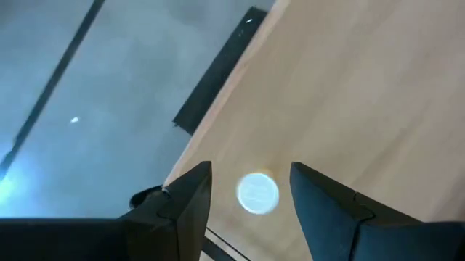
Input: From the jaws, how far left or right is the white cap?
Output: Right: 0.5 cm.
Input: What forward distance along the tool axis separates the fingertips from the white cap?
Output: Approximately 3.5 cm.
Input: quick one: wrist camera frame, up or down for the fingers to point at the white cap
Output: Down.
